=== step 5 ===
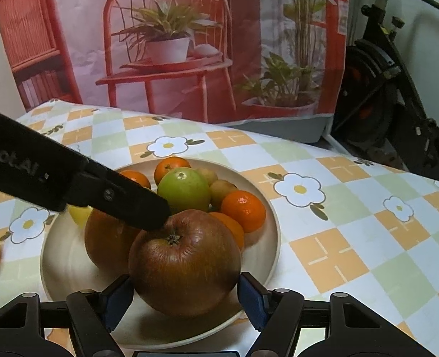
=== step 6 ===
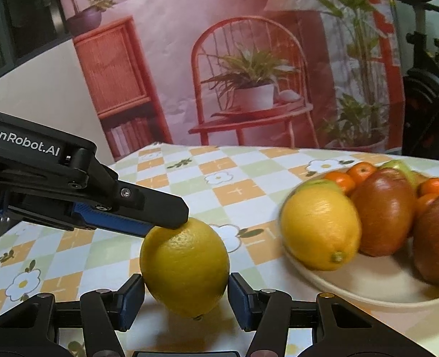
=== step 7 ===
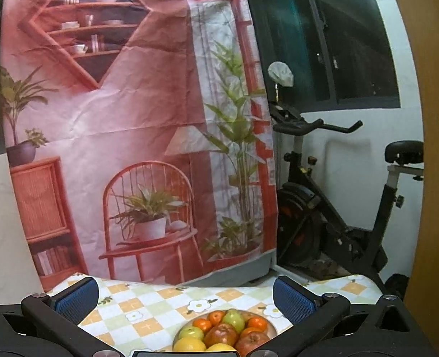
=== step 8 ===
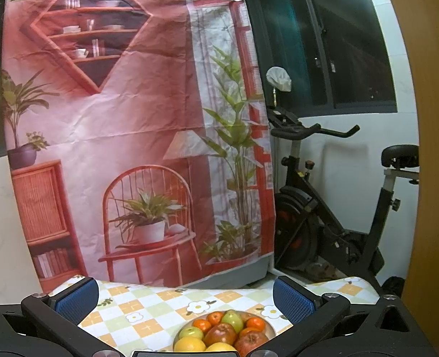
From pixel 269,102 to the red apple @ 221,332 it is 1709 millimeters.
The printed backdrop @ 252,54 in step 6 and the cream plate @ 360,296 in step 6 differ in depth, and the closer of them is the cream plate.
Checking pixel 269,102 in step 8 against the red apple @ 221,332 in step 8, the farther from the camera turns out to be pixel 269,102 in step 8.
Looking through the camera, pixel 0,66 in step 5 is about 800 millimeters away.
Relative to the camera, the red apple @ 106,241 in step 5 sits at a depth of 161 millimeters.
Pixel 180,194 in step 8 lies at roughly 1173 millimeters from the camera.
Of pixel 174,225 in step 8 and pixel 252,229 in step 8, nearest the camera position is pixel 174,225 in step 8.
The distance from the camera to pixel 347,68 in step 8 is 1417 millimeters.
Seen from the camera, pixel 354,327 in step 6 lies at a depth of 68 millimeters.
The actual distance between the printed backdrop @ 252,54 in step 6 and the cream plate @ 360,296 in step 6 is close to 841 millimeters.
